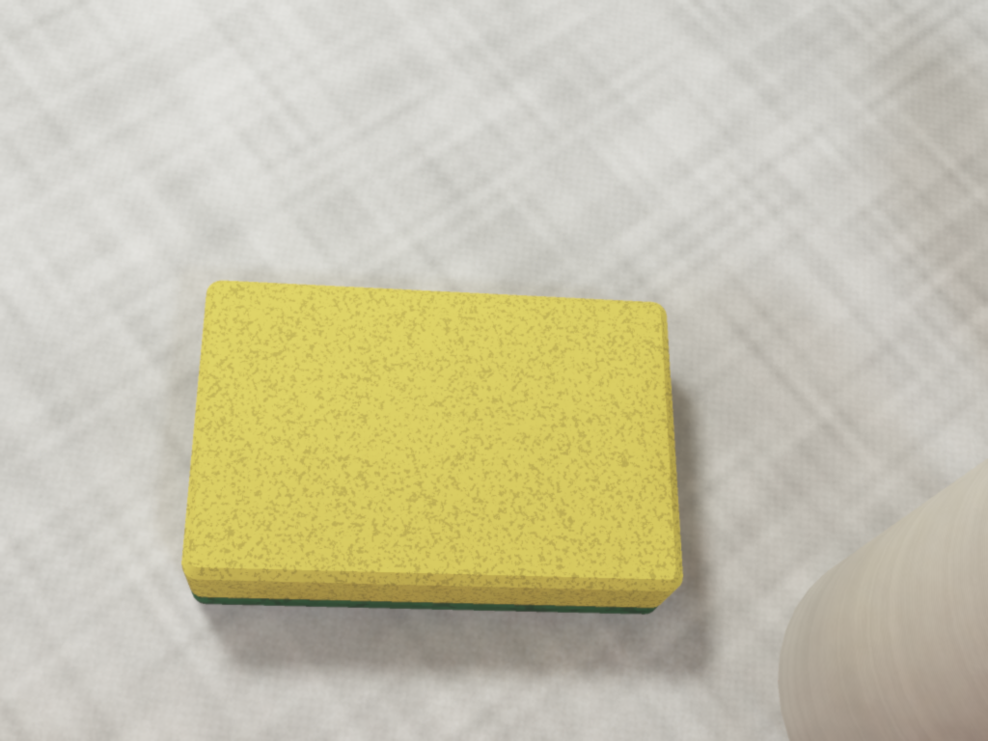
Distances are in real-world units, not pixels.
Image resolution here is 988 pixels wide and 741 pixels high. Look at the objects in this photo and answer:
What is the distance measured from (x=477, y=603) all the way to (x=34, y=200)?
5.71 inches

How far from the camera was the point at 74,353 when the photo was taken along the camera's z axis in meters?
0.303

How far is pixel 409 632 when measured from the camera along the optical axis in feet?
0.942

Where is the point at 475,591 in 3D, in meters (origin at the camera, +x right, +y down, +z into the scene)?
(-0.004, 0.046, 0.274)

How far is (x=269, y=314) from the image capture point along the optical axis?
285mm

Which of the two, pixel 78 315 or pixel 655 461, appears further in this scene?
pixel 78 315

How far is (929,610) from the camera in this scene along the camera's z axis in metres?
0.219

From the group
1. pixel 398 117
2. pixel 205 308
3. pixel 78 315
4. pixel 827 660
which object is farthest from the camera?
pixel 398 117

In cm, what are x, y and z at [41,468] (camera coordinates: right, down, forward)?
(-10.1, 2.2, 29.2)

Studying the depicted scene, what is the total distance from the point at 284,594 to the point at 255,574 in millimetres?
14

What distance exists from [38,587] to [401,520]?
0.081 meters

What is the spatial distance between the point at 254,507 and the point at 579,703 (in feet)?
0.272

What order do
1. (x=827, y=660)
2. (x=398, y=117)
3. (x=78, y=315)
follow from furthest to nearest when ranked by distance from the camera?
(x=398, y=117) → (x=78, y=315) → (x=827, y=660)

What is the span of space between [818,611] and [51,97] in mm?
222

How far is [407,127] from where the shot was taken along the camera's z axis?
0.338 m

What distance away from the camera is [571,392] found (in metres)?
0.287

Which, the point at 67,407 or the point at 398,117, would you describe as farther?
the point at 398,117

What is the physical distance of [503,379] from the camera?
0.286 metres

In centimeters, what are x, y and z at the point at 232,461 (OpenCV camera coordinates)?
(-5.4, 1.9, 27.1)

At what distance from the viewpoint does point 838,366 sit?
32.6 cm

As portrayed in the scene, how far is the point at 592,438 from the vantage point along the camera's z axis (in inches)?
11.14

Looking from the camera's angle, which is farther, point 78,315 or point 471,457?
point 78,315

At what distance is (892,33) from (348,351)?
19.1 cm
